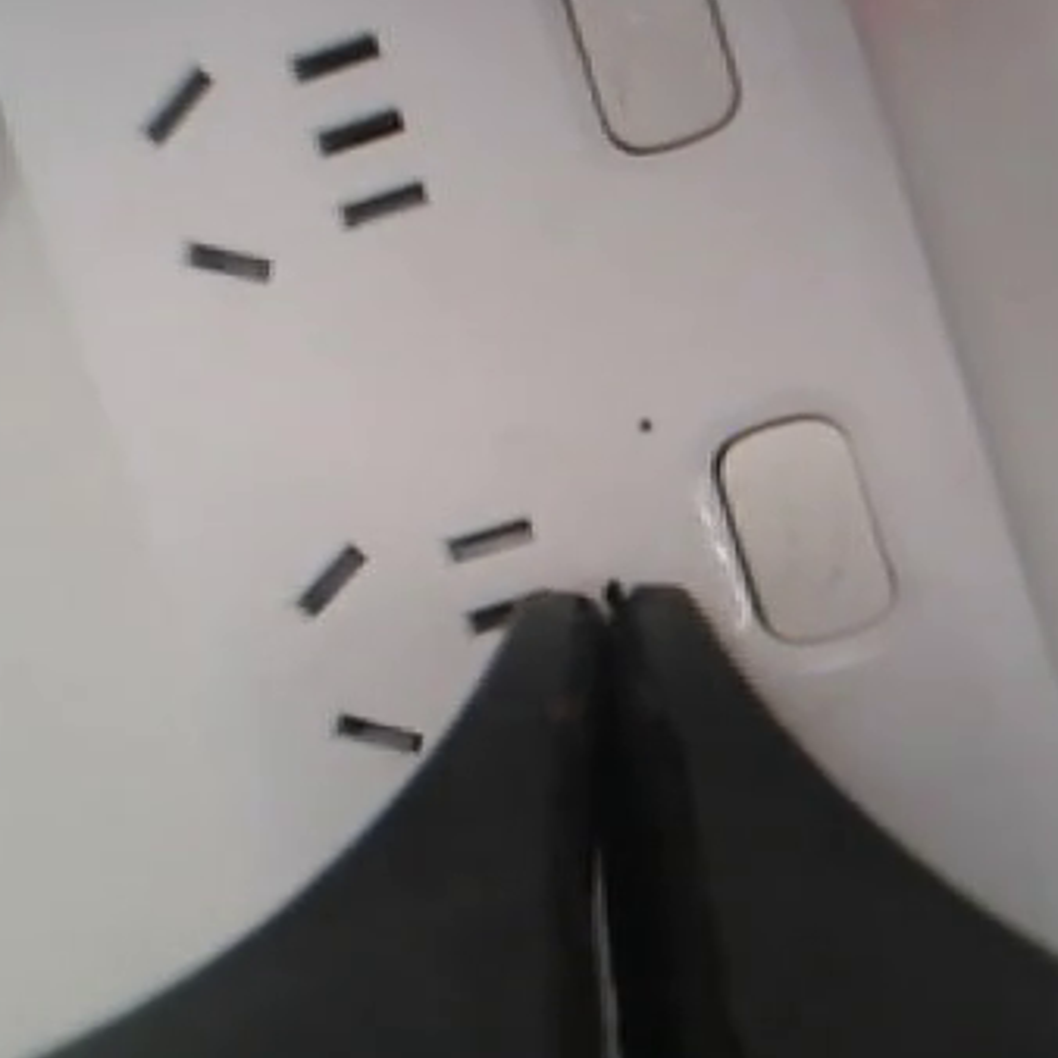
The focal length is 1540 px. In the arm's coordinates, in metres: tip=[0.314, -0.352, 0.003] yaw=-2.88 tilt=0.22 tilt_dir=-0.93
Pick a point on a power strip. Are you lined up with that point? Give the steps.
Power strip: pixel (424, 48)
Going straight down, the gripper lands at: (635, 647)
Gap right in the picture ≈ -0.015 m
Gap up in the picture ≈ 0.055 m
Picture right, in the arm's axes = (cos(yaw), sin(yaw)) = (cos(-2.88), sin(-2.88)) = (-0.966, -0.259)
Picture up, in the arm's axes = (-sin(yaw), cos(yaw)) = (0.259, -0.966)
Move = gap right * picture right + gap up * picture up = -0.015 * (-0.966, -0.259) + 0.055 * (0.259, -0.966) = (0.029, -0.049) m
New position = tip + move = (0.314, -0.352) + (0.029, -0.049) = (0.343, -0.401) m
Length of the move = sqrt(0.029^2 + (-0.049)^2) = 0.057 m
Lined up (within 0.02 m)? 0.057 >= 0.02, so no
